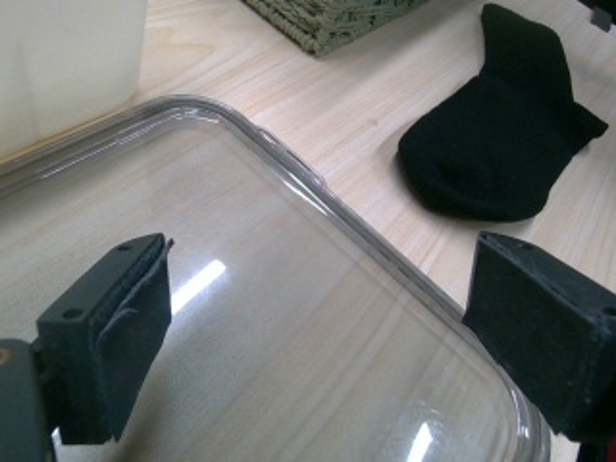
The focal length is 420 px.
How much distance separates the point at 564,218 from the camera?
0.792 ft

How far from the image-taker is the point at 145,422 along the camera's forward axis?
11.7cm

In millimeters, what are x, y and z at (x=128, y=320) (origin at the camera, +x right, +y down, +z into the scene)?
(-32, 16, 73)

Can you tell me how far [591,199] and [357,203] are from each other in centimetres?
16.4

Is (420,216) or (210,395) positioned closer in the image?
(210,395)

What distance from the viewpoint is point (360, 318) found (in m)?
0.161

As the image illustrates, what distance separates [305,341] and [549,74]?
289 millimetres

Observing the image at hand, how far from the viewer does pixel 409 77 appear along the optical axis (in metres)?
0.264

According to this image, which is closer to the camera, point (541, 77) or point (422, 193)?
point (422, 193)

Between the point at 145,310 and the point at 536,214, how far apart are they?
208 mm

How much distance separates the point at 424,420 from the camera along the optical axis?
0.485 feet

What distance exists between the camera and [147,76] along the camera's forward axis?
0.619 ft

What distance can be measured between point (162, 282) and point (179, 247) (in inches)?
2.40

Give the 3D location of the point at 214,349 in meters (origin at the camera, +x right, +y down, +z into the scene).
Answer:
(-0.031, 0.039, 0.135)

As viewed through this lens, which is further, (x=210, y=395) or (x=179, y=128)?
(x=179, y=128)

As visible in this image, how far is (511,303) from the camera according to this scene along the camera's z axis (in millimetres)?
90

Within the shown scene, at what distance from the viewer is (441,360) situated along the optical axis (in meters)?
0.163

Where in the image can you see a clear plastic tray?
[353,220]
